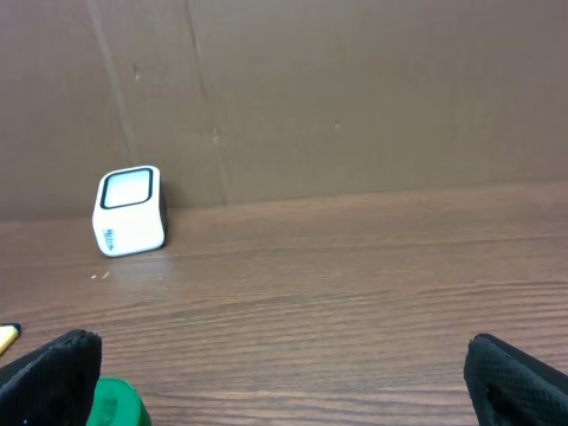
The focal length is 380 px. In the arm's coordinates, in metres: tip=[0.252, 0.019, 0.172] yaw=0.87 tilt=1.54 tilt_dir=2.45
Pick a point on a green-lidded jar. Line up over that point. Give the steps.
Green-lidded jar: pixel (117, 410)
Going straight down, the gripper lands: below the image
Offset right in the image ≈ -0.104 m
Offset up in the image ≈ 0.066 m
Image right, in the arm's axes = (cos(yaw), sin(yaw)) = (cos(0.87), sin(0.87)) = (0.645, 0.764)
Image up, in the arm's axes = (-sin(yaw), cos(yaw)) = (-0.764, 0.645)
Move = offset right × image right + offset up × image up = -0.104 × (0.645, 0.764) + 0.066 × (-0.764, 0.645) = (-0.118, -0.037) m
New position = tip + move = (0.252, 0.019) + (-0.118, -0.037) = (0.134, -0.018) m
Length of the move = √((-0.118)² + (-0.037)²) = 0.124 m
Lined up already (within 0.02 m)? 0.124 ≥ 0.02, so no
